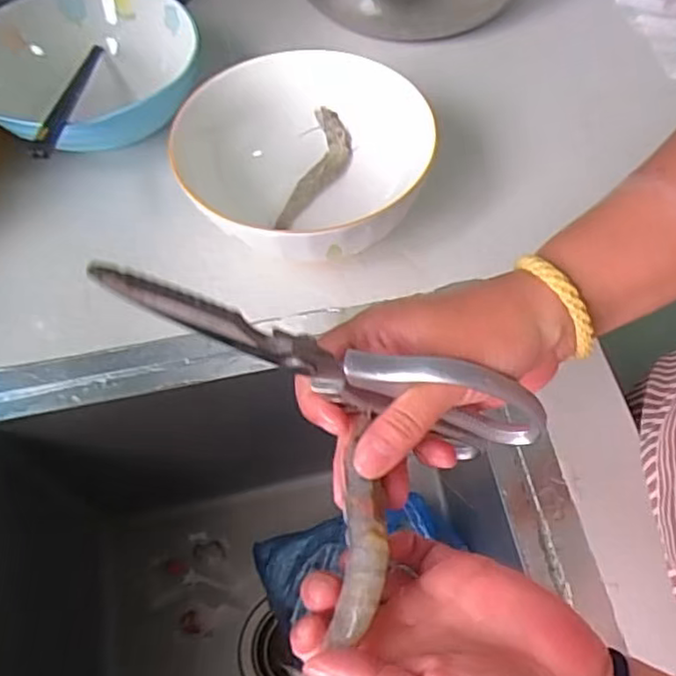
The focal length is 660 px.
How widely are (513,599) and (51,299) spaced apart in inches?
18.05

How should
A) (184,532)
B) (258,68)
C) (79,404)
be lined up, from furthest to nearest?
(184,532)
(258,68)
(79,404)

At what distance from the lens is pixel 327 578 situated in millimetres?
293

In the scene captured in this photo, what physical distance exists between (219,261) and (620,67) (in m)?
0.48

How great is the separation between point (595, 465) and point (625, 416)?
1.70 inches

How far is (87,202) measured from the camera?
2.053ft

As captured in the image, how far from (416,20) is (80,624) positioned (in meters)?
0.66

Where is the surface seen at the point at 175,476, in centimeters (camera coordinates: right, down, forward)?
(-15.0, 13.3, 64.5)

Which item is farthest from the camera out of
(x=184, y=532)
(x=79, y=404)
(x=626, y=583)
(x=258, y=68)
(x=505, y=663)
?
(x=184, y=532)

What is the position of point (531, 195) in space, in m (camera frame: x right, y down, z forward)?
(0.186, -0.135, 0.614)

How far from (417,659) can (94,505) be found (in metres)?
0.48

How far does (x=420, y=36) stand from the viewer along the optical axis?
0.71 metres

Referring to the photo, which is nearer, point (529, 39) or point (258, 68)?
point (258, 68)

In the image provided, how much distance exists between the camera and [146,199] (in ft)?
2.04

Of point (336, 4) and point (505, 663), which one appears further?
point (336, 4)

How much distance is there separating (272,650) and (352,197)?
1.393ft

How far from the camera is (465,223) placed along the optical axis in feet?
1.95

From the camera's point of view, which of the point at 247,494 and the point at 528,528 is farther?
the point at 247,494

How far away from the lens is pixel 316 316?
546 mm

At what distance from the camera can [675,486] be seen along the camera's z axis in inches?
13.61

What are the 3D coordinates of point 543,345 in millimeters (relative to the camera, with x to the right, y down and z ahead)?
(94, 4, 289)

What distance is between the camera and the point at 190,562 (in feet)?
2.16

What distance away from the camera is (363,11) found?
703mm
